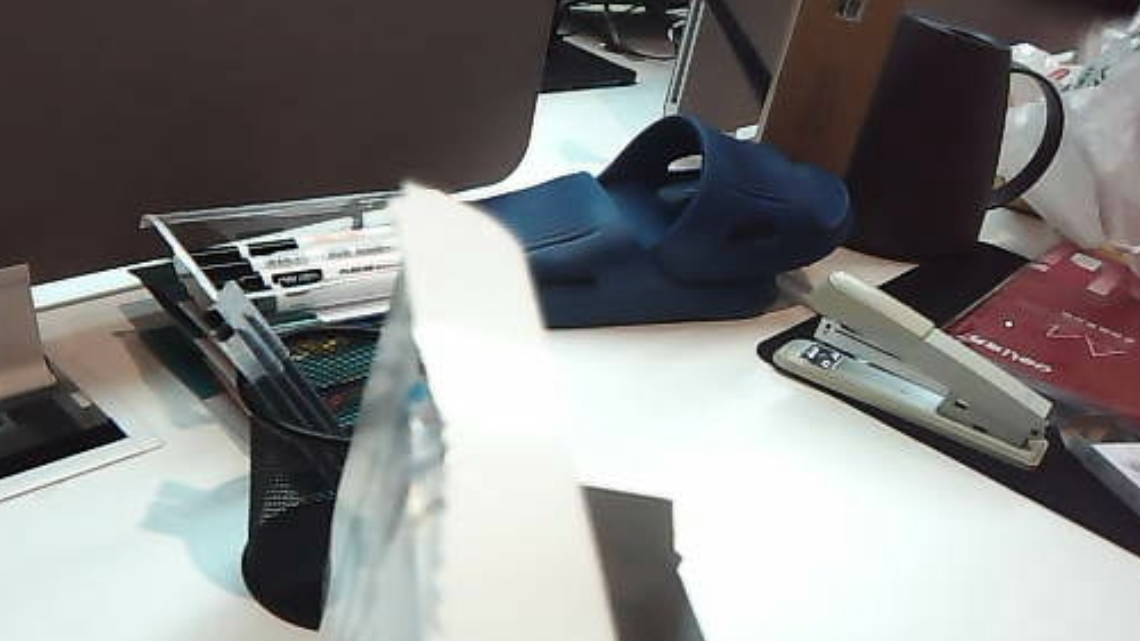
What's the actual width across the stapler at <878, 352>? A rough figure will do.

I'd estimate 6 centimeters.

